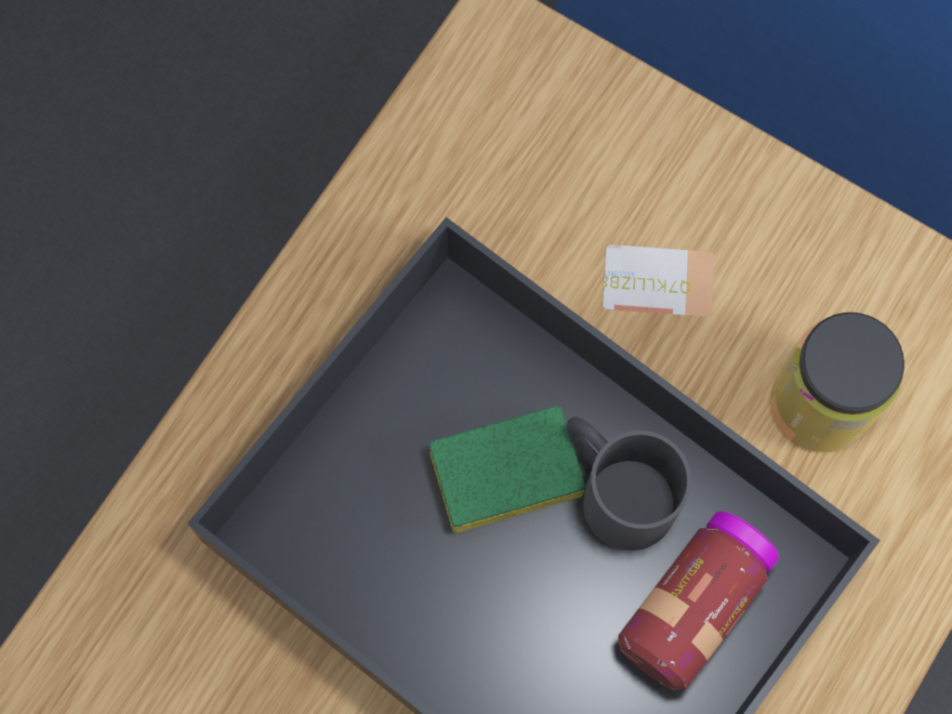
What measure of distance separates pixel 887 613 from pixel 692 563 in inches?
6.57

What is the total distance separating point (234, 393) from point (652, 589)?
1.166 ft

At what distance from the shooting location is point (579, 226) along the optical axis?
1.439 m

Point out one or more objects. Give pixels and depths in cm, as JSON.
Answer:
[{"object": "mug", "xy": [631, 484], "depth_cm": 137.3}]

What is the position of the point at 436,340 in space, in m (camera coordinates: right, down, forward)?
(-0.031, -0.013, 1.409)

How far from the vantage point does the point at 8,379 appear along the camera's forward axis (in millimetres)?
2092

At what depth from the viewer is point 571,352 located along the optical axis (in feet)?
4.616

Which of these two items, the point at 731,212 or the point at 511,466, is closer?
the point at 511,466

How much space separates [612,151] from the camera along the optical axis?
1.457 meters

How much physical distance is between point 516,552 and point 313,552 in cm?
15.4

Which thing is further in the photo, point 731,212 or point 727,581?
point 731,212

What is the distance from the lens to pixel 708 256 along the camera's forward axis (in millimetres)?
1432

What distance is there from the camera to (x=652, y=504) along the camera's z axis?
136.9 centimetres

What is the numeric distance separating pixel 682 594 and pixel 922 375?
0.278 meters

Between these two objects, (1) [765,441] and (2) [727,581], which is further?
(1) [765,441]

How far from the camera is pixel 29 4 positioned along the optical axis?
7.299 feet

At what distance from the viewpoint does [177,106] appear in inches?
86.17

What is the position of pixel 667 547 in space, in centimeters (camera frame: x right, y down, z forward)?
(14.6, 14.4, 136.5)
